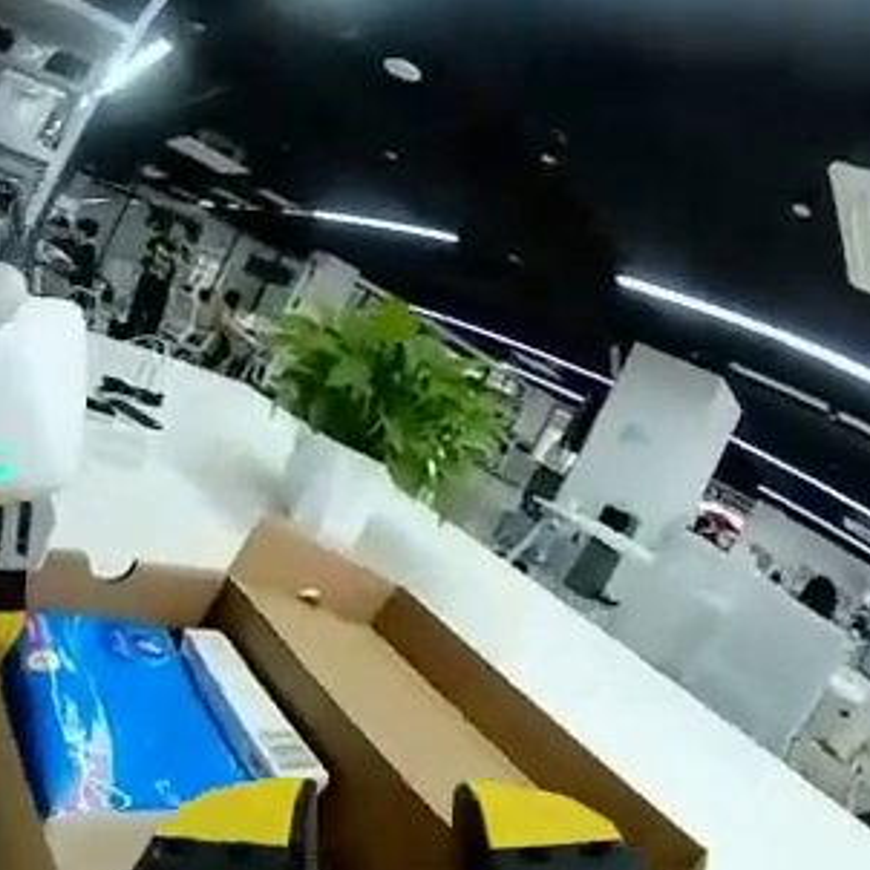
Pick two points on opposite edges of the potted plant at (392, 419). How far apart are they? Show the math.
Actual span ≈ 27.0 cm
Edges: (306, 433), (505, 401)
Apparent span = √((505 - 306)² + (433 - 401)²) = 202 px
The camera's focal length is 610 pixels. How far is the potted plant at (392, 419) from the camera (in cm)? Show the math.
Distance = focal length × actual span / apparent span = 610 × 27.0 / 202 = 81.5 cm
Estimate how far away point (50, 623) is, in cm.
27.0
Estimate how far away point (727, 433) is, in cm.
469.5
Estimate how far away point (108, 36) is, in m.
1.515
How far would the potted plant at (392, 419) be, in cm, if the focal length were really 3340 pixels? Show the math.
Distance = focal length × actual span / apparent span = 3340 × 27.0 / 202 = 446.4 cm
